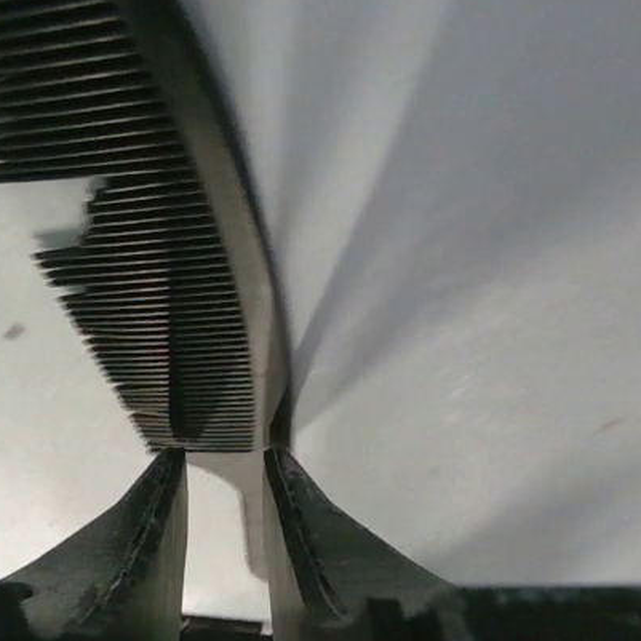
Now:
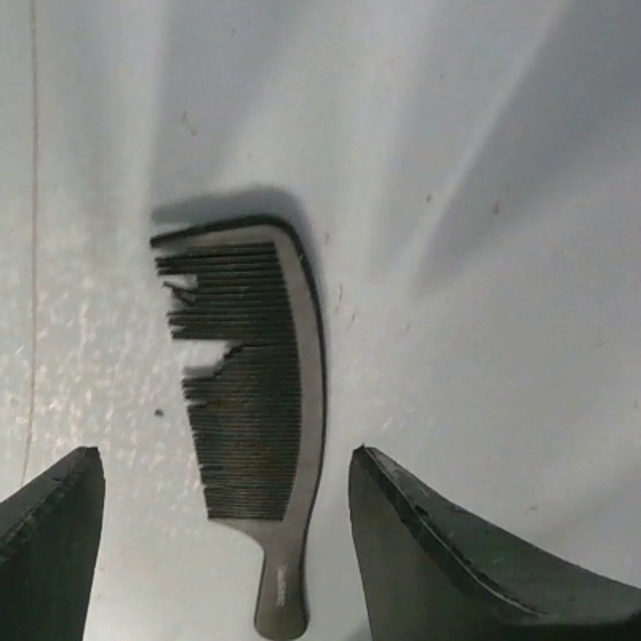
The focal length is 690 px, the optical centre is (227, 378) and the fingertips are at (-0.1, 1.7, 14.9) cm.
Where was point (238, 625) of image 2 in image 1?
[241, 570]
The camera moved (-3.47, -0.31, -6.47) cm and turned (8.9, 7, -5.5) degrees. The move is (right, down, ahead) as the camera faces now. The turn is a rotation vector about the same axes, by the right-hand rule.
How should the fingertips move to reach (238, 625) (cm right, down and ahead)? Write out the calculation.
In image 1: (241, 570)
Lens distortion: small
Corrected for the turn = (241, 570) rotated by (-8.9, -7, 5.5) degrees = (130, 690)
Disparity in x = 130 − 238 = -108 px
Pixels from centre = 130 − 227 = -97 px
Depth = (focal length × move right − pixels from centre × move ahead) ÷ disparity = (690 × (-3.47) − (-97) × (-6.47)) ÷ (-108) = (-2394.3 − 627.59) ÷ (-108) = -3021.89 ÷ (-108) = 28.0 cm
Right of the camera = (x − centre x) × depth ÷ focal length = (238 − 227) × 28.0 ÷ 690 = 0.4 cm
Down from the camera = (y − centre y) × depth ÷ focal length = (625 − 378) × 28.0 ÷ 690 = 10.0 cm
Offset = (right, down, depth) − fingertips = (0.4, 10.0, 28.0) − (-0.1, 1.7, 14.9) = (0.5, 8.3, 13.1) cm
Would closing now pinch that exact spot? no
